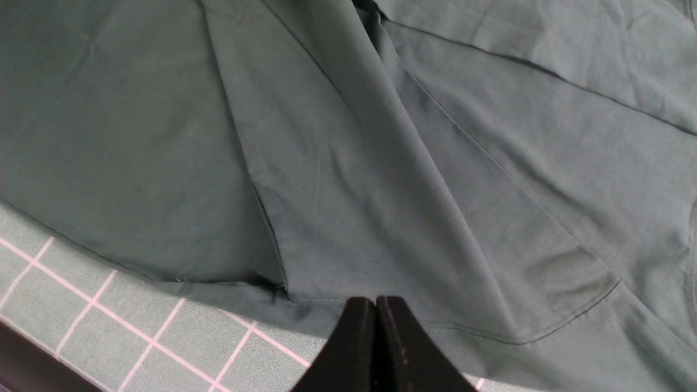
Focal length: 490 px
Depth of the surface at <109, 90> from the viewer? Roughly is fine.
Answer:
It's about 13 in away.
30 in: is the surface at <150, 77> farther than that from the camera?
Answer:
No.
How far from the camera would you say the surface at <277, 81> is? Roughly is fine.
Answer:
Estimated at 13 in.
Let me know the depth of the surface at <635, 80>. Roughly is fine.
Answer:
14 in.
